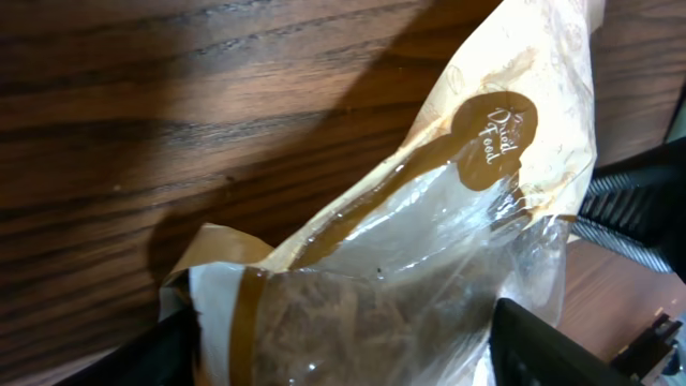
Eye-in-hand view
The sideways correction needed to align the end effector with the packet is 0.3 cm right.
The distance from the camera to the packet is 8.5 cm.
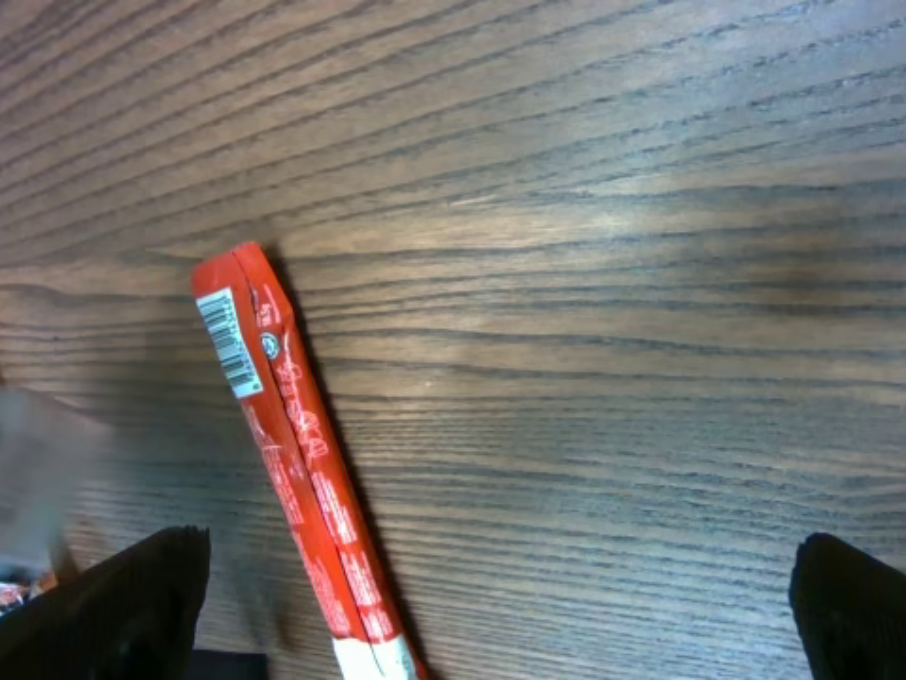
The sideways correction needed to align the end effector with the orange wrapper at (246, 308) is 7.4 cm left.
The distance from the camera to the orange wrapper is 17.6 cm.
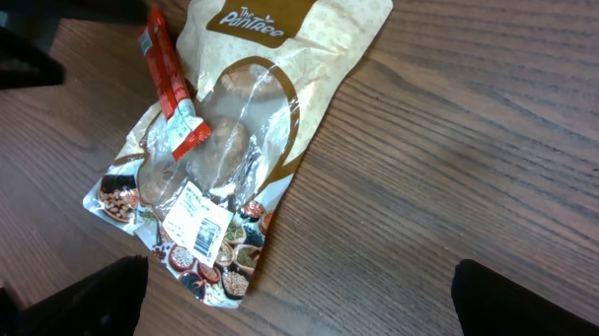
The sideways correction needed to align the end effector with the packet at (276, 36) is 1.6 cm left.
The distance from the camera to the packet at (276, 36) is 19.8 cm.
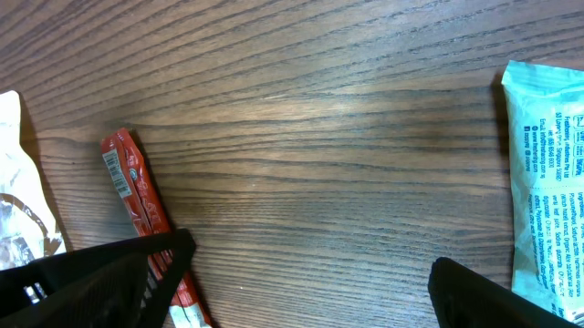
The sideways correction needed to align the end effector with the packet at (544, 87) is 8.8 cm right.
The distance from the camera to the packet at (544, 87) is 10.2 cm.
